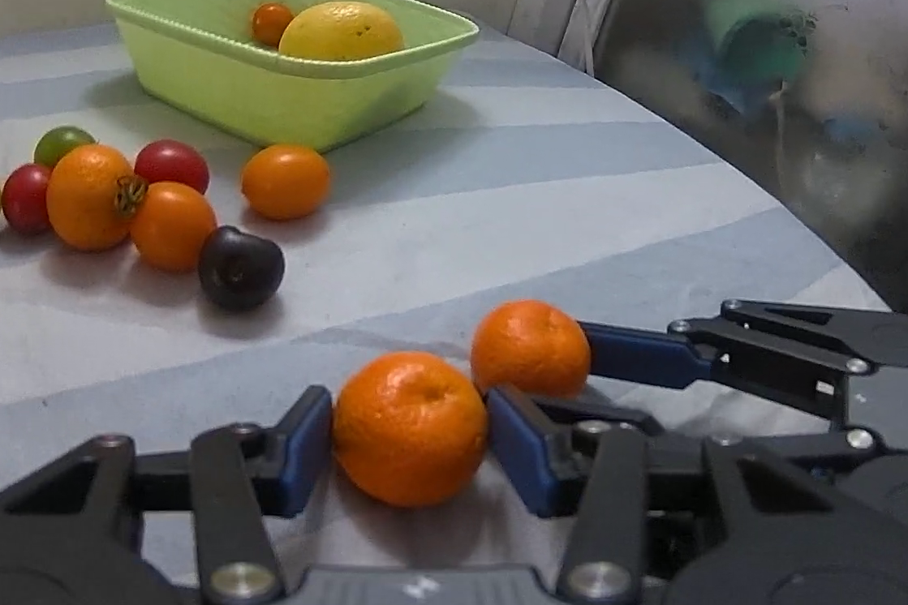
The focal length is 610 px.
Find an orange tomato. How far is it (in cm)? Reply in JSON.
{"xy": [286, 180], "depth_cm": 22.1}
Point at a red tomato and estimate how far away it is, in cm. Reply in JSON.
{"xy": [164, 161], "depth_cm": 20.8}
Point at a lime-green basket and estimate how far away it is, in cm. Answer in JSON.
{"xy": [195, 55], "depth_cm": 24.8}
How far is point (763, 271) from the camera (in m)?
0.297
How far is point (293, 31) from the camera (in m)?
0.275
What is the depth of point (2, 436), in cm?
13.2
